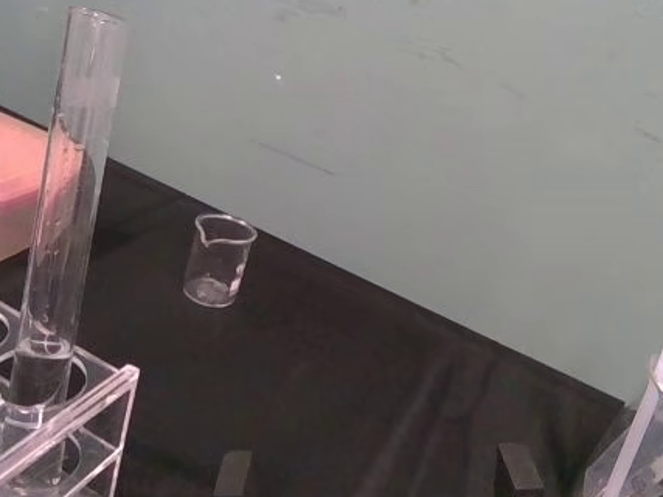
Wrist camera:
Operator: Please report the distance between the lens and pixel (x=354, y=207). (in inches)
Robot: Looks like 30.7 in.
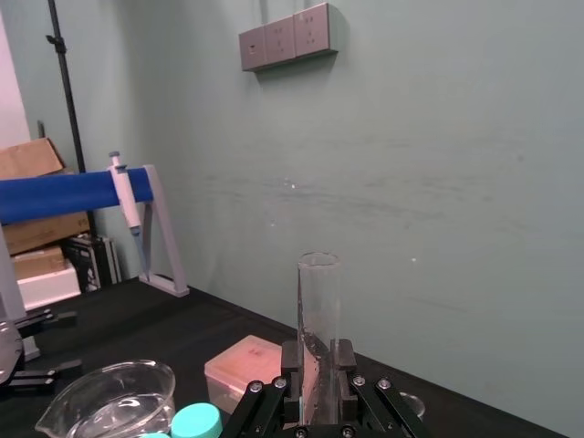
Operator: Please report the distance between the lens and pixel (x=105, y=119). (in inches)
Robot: Looks like 59.8 in.
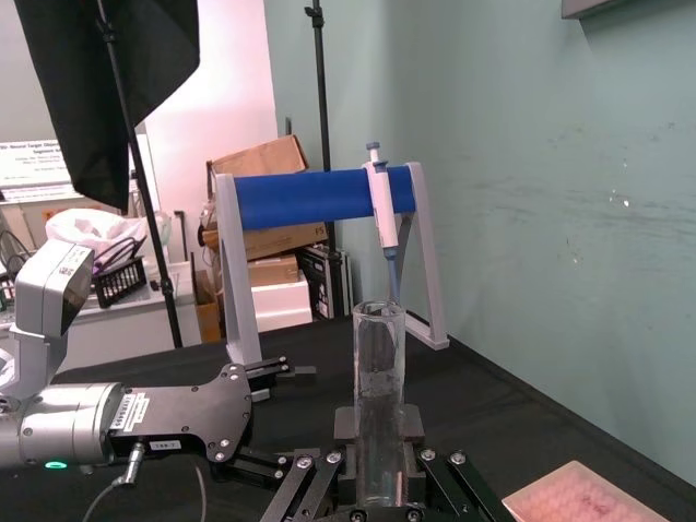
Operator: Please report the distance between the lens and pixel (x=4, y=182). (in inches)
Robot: Looks like 89.3 in.
